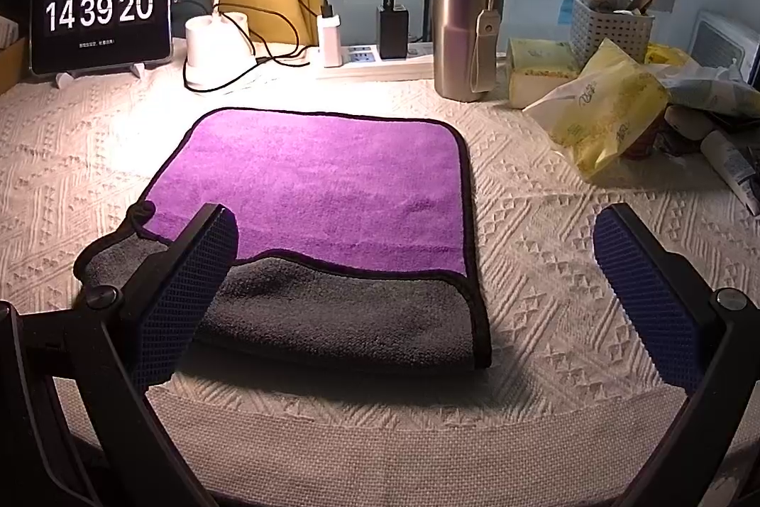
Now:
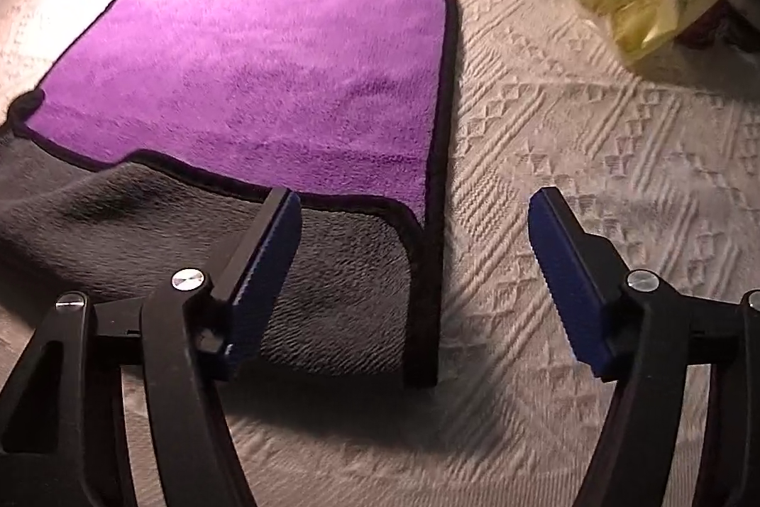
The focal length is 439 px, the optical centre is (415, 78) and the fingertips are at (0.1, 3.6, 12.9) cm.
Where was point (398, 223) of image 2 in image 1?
[455, 283]
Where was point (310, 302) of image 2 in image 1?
[413, 327]
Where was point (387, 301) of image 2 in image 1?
[458, 323]
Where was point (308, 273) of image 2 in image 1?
[409, 313]
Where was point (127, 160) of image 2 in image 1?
[266, 256]
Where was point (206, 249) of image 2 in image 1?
[338, 308]
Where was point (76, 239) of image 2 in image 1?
[238, 308]
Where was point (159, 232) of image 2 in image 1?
[300, 300]
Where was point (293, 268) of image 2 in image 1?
[399, 311]
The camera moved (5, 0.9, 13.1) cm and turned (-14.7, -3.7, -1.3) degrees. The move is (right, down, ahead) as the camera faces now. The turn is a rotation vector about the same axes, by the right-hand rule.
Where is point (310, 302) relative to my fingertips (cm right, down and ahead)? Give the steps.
In image 1: (413, 327)
Lens distortion: too large to triangulate
Depth ≈ 13.8 cm
Right of the camera ≈ -3.7 cm
Down from the camera ≈ 7.9 cm
Offset = (right, down, depth) - fingertips = (-3.7, 7.9, 13.8) - (0.1, 3.6, 12.9) = (-3.8, 4.3, 0.9) cm
Would closing now pinch that exact spot? no
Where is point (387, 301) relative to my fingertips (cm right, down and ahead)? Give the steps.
In image 1: (458, 323)
Lens distortion: too large to triangulate
Depth ≈ 14.0 cm
Right of the camera ≈ -1.0 cm
Down from the camera ≈ 7.8 cm
Offset = (right, down, depth) - fingertips = (-1.0, 7.8, 14.0) - (0.1, 3.6, 12.9) = (-1.1, 4.2, 1.1) cm
Would closing now pinch that exact spot? no
